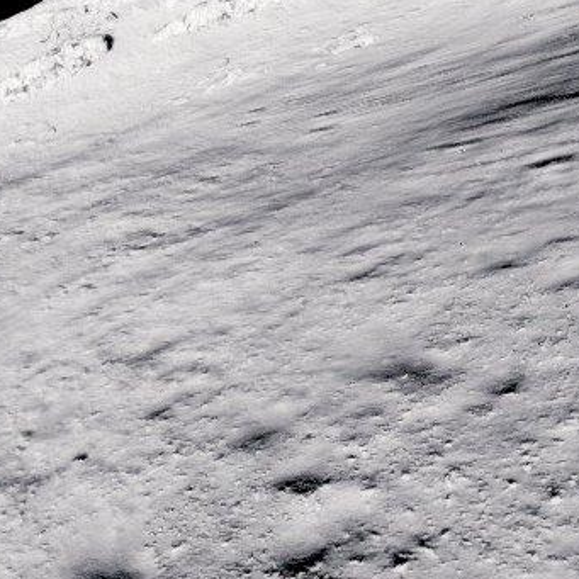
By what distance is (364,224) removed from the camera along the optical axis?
11838 mm

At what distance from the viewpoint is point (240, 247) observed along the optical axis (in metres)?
13.4

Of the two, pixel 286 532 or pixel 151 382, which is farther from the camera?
pixel 151 382

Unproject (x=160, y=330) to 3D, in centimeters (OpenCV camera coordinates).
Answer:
(-266, 85, 1087)

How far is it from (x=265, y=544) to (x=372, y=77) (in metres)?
28.8

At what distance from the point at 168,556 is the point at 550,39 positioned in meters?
25.8

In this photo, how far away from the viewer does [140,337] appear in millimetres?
10927

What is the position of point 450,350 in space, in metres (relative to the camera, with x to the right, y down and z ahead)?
(1.89, 0.80, 6.99)

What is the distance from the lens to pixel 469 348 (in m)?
6.90

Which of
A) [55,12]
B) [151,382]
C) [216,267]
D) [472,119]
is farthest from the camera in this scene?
[55,12]

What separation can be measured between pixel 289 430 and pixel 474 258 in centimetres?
407

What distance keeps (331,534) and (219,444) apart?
2339 mm

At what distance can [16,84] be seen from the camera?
47194 millimetres

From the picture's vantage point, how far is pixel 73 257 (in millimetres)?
17818

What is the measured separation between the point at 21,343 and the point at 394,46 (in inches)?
1176

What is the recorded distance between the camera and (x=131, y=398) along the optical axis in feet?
29.3

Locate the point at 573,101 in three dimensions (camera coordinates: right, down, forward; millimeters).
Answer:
(6379, -4146, 15071)

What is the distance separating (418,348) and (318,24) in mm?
40939

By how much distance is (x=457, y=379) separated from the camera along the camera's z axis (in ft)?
21.1

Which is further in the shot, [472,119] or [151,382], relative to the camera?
[472,119]

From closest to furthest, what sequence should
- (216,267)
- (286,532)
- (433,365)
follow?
(286,532) < (433,365) < (216,267)

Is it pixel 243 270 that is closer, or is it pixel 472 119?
pixel 243 270

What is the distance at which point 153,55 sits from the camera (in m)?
47.9
